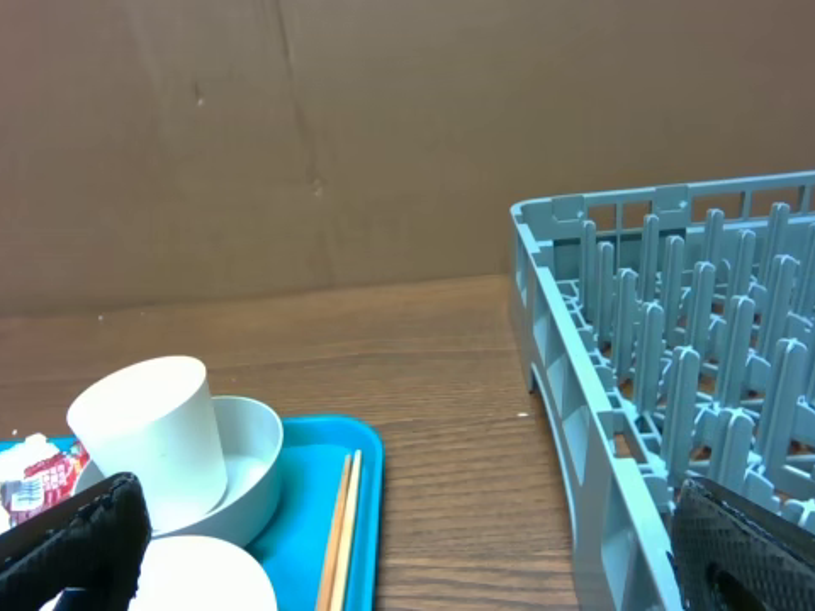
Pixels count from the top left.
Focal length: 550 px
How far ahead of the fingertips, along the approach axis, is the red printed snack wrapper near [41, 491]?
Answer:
roughly 20.1 cm
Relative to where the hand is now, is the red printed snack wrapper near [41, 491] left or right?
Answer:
left
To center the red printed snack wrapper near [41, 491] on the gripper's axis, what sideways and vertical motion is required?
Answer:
24.2 cm to the left, 19.0 cm down
